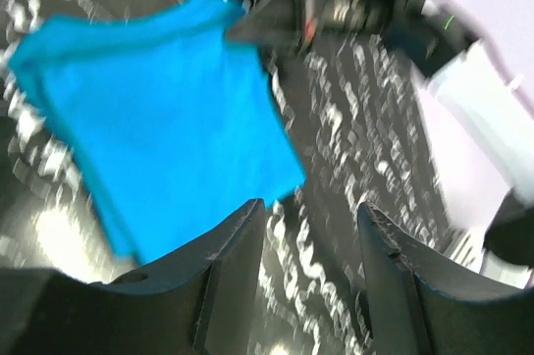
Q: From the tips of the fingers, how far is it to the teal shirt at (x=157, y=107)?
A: ~10.2 inches
